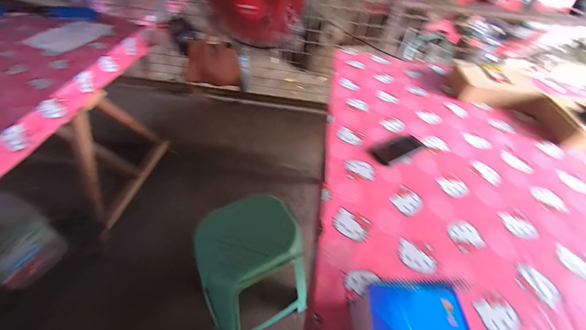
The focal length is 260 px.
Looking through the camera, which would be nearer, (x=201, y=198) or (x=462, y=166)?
(x=462, y=166)

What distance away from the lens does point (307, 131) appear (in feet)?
6.195

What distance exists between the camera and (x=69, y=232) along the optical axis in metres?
1.172

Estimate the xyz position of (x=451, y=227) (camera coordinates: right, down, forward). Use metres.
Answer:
(0.384, 0.151, 0.637)

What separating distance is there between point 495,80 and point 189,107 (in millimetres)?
1451

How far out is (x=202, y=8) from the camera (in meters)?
1.150

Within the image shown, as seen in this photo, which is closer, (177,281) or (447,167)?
(447,167)

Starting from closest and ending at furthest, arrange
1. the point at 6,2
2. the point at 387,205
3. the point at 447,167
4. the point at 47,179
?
the point at 387,205 → the point at 447,167 → the point at 47,179 → the point at 6,2

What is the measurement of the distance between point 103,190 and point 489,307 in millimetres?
1500

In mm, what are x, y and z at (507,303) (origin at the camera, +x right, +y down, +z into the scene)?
(430, 277, 527)

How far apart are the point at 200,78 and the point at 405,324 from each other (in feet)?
4.624

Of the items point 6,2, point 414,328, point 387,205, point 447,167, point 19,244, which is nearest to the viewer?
point 414,328

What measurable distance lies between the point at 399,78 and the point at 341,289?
94.6 centimetres

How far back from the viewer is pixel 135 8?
70.93 inches

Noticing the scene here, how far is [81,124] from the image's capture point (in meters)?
1.057

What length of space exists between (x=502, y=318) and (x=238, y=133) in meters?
1.523

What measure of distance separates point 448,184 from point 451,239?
167 millimetres

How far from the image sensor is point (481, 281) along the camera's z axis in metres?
0.554

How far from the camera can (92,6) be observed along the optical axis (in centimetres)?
160.5

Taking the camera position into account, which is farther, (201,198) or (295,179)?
(295,179)

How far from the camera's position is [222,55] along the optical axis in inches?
52.91

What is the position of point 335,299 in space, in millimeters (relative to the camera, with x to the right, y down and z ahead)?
(83, 260, 507)

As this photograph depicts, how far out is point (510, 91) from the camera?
96.1 centimetres
